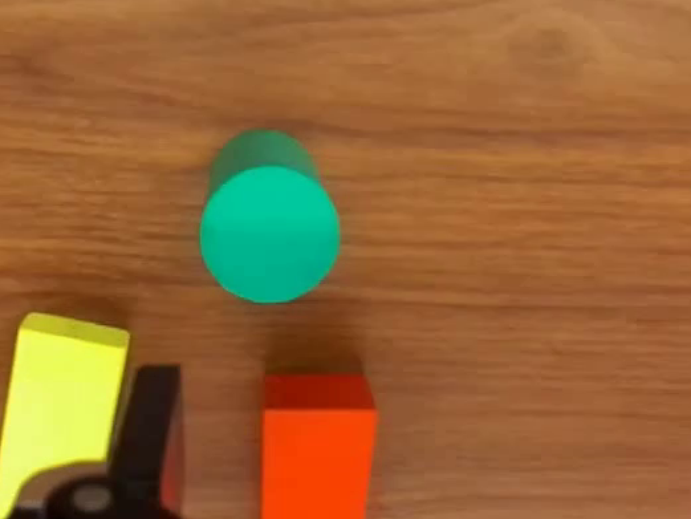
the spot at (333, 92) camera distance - 260 mm
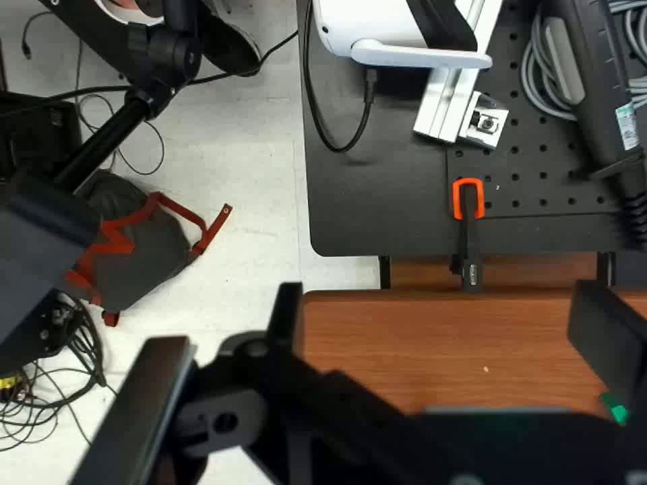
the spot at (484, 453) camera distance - 81 mm
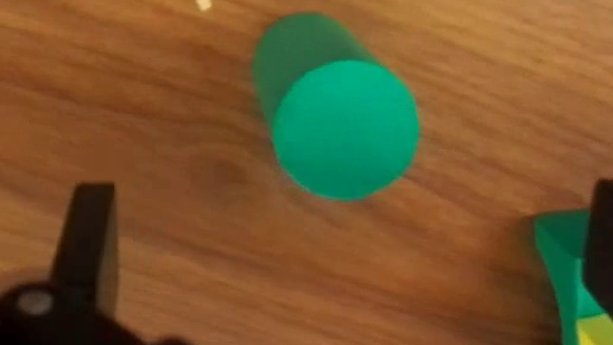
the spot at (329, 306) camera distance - 260 mm
